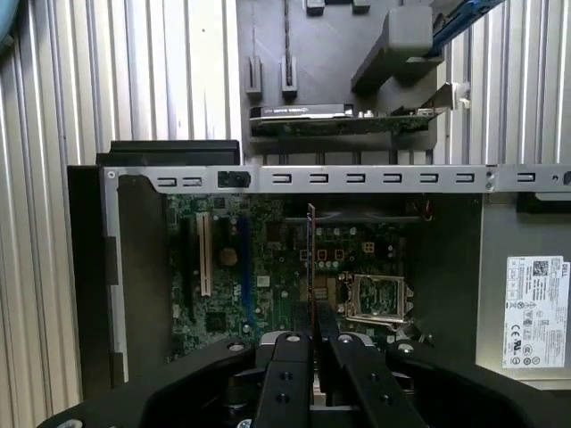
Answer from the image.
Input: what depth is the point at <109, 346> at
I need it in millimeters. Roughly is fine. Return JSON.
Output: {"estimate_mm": 225}
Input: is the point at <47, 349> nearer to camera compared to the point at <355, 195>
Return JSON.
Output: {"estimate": false}
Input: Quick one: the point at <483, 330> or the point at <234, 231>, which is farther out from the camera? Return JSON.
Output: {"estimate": "point at <234, 231>"}
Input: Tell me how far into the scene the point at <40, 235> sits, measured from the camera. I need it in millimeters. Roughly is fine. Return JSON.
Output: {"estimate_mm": 383}
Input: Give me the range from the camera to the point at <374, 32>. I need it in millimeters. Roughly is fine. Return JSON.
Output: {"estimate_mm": 357}
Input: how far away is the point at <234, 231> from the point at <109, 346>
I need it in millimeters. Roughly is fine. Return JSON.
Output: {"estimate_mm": 169}
